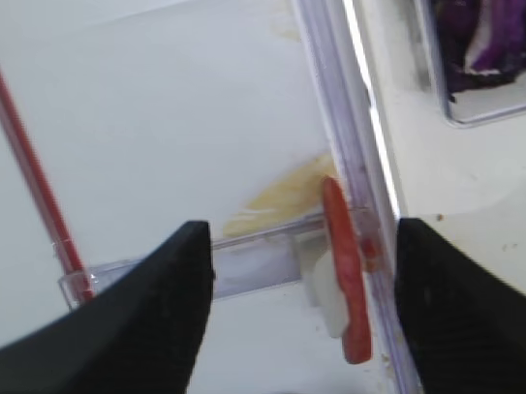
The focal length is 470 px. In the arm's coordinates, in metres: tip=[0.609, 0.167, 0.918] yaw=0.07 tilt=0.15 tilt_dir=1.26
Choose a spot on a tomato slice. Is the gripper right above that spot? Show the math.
Tomato slice: at (346, 253)
Where the gripper would land: (286, 137)
Gap right in the image ≈ 0.026 m
Gap up in the image ≈ -0.046 m
Image right, in the arm's axes = (cos(yaw), sin(yaw)) = (cos(0.07), sin(0.07)) = (0.998, 0.070)
Image up, in the arm's axes = (-sin(yaw), cos(yaw)) = (-0.070, 0.998)
Move = gap right · image right + gap up · image up = 0.026 · (0.998, 0.070) + (-0.046) · (-0.070, 0.998) = (0.029, -0.044) m
Goal = tip + move = (0.609, 0.167) + (0.029, -0.044) = (0.638, 0.123) m
Length of the move = √(0.029² + (-0.044)²) = 0.053 m
Lined up (within 0.02 m)? 0.053 ≥ 0.02, so no
